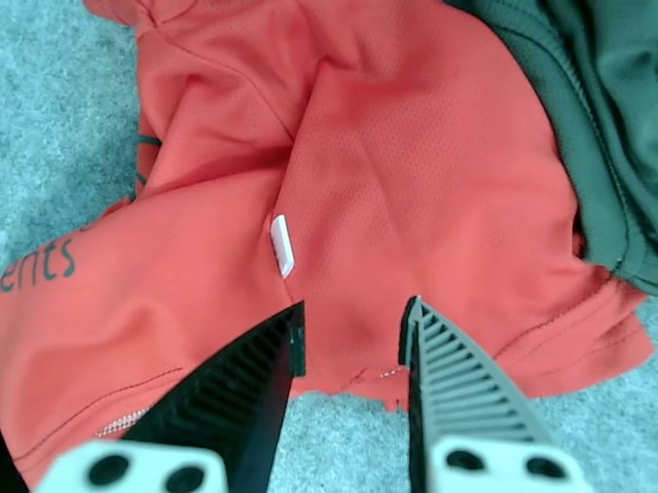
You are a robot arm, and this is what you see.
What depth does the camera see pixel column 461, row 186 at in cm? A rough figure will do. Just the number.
14
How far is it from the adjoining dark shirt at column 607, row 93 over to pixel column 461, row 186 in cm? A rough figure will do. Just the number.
5
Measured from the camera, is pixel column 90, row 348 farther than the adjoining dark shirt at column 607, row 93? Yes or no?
yes
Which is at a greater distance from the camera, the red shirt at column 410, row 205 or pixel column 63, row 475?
red shirt at column 410, row 205
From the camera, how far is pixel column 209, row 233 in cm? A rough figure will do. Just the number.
16
